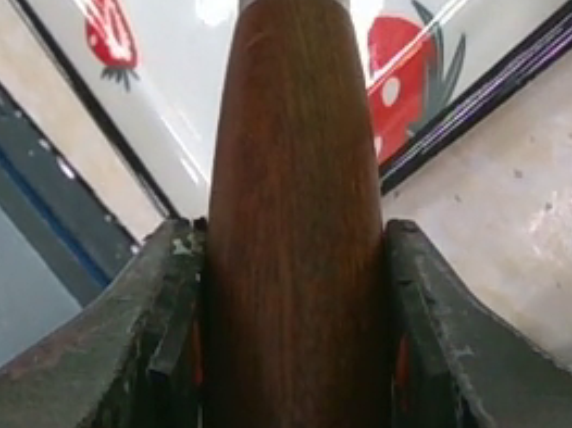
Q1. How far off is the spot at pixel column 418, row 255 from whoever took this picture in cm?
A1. I'd say 12.4 cm.

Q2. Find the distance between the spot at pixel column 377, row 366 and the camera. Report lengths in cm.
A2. It's roughly 12.1 cm from the lens.

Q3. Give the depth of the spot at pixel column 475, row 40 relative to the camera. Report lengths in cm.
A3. The spot at pixel column 475, row 40 sits about 20.2 cm away.

